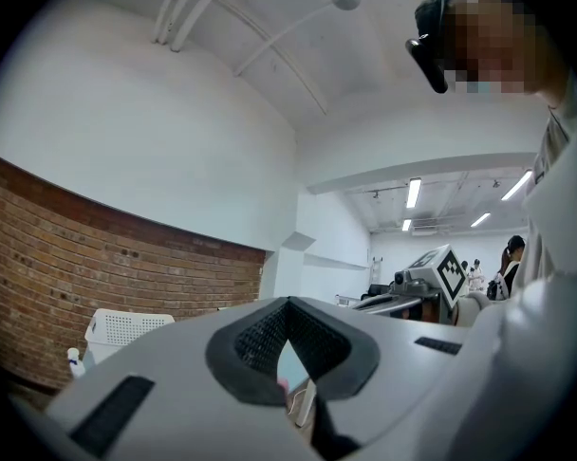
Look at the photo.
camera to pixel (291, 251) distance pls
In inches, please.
Approximately 58.5 in.
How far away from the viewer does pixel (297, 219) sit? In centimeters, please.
Somewhere near 132.1 cm.
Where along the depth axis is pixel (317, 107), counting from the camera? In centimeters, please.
Looks like 144.4 cm.
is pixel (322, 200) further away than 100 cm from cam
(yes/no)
yes
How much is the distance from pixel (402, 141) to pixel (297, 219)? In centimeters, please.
~119.5 cm
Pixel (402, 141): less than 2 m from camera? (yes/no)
yes
